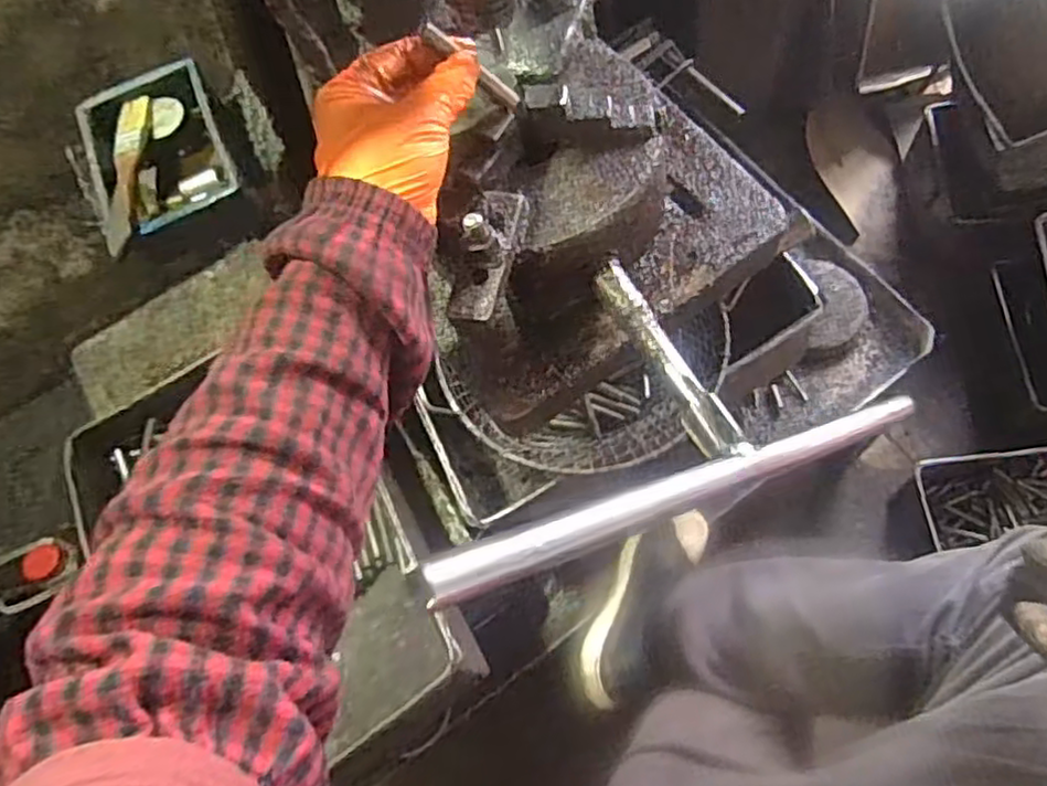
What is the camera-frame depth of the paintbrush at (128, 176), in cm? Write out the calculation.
Edge pixels: (139, 97), (112, 256)
Real span across the view ≈ 12.1 cm
Span in pixels = √((139 - 112)² + (256 - 97)²) = 161 px
Focal length ≈ 750 px
Distance from the camera = focal length · real span / span in pixels = 750 · 12.1 / 161 = 56.4 cm
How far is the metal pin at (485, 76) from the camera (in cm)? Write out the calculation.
Edge pixels: (422, 24), (518, 108)
Real span across the view ≈ 8.0 cm
Span in pixels = √((518 - 422)² + (108 - 24)²) = 128 px
Distance from the camera = focal length · real span / span in pixels = 750 · 8.0 / 128 = 46.9 cm
